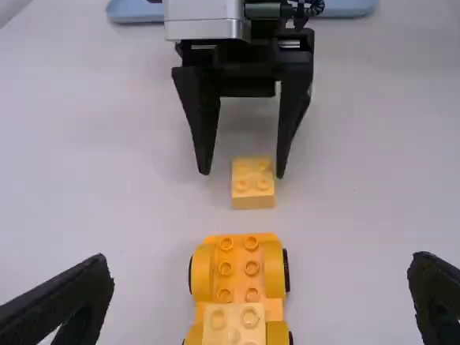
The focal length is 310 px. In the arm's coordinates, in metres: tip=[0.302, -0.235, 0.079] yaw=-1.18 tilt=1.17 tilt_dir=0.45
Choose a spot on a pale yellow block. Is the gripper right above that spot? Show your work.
Pale yellow block: pixel (233, 325)
Where the gripper would land: (281, 329)
Offset right in the image ~ -0.024 m
Offset up in the image ~ 0.001 m
Image right, in the arm's axes = (cos(yaw), sin(yaw)) = (cos(-1.18), sin(-1.18)) = (0.381, -0.925)
Image up, in the arm's axes = (-sin(yaw), cos(yaw)) = (0.925, 0.381)
Move = offset right * image right + offset up * image up = -0.024 * (0.381, -0.925) + 0.001 * (0.925, 0.381) = (-0.008, 0.023) m
Target = tip + move = (0.302, -0.235) + (-0.008, 0.023) = (0.294, -0.212) m
Length of the move = sqrt((-0.008)**2 + 0.023**2) = 0.024 m
Lined up (within 0.02 m)? 0.024 >= 0.02, so no
